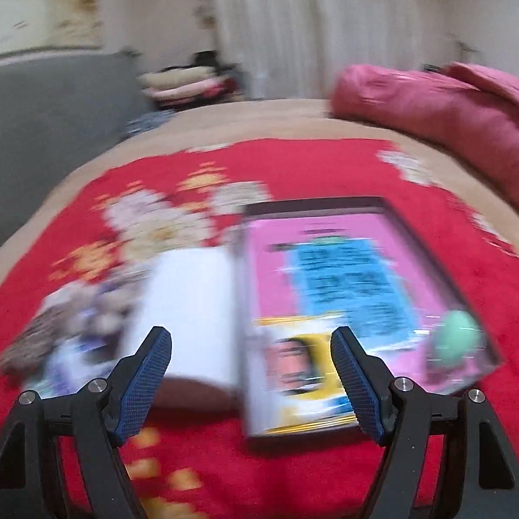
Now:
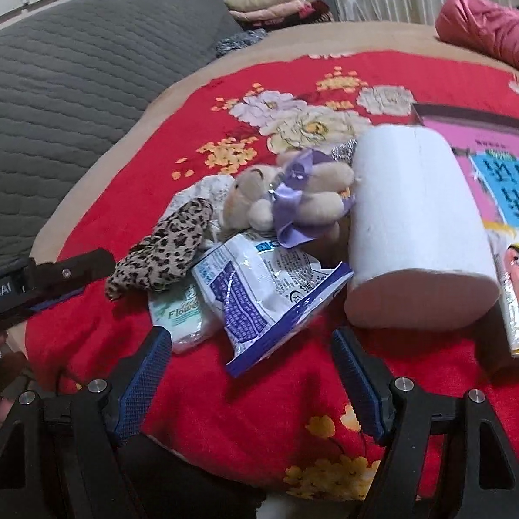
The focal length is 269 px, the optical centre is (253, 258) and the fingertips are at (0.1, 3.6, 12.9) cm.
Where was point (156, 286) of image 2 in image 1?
[26, 369]
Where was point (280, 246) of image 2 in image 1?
[92, 347]
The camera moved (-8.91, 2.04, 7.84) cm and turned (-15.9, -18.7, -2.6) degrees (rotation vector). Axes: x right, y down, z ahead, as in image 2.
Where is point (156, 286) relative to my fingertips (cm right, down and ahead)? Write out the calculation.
Same point in image 1: (26, 369)
Lens distortion: too large to triangulate
Estimated depth ≈ 18.5 cm
Right of the camera ≈ -7.0 cm
Down from the camera ≈ 2.0 cm
From the fingertips = (right, down, depth) − fingertips = (-7.0, 2.0, 18.5) − (0.1, 3.6, 12.9) = (-7.1, -1.6, 5.6) cm
Between the fingers? no
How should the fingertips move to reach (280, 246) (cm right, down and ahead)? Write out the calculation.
Same point in image 1: (92, 347)
Lens distortion: too large to triangulate
Estimated depth ≈ 16.1 cm
Right of the camera = (x − centre x) × depth ÷ focal length = (280 − 253) × 16.1 ÷ 269 = 1.6 cm
Down from the camera = (y − centre y) × depth ÷ focal length = (246 − 258) × 16.1 ÷ 269 = -0.7 cm
From the fingertips = (right, down, depth) − fingertips = (1.6, -0.7, 16.1) − (0.1, 3.6, 12.9) = (1.5, -4.3, 3.2) cm
Between the fingers? no
